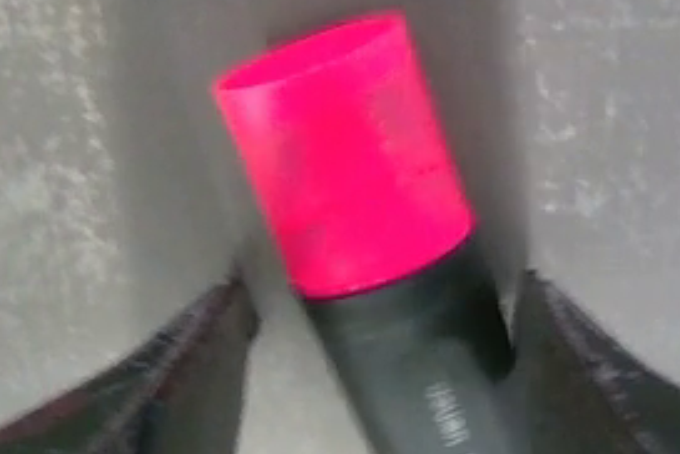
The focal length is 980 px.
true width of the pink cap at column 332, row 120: 2.6 cm
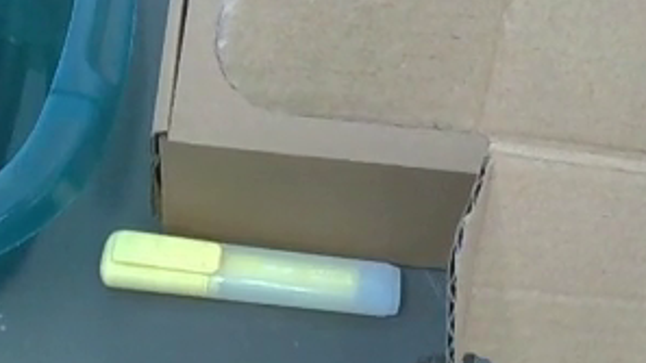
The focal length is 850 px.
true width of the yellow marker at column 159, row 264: 2.2 cm
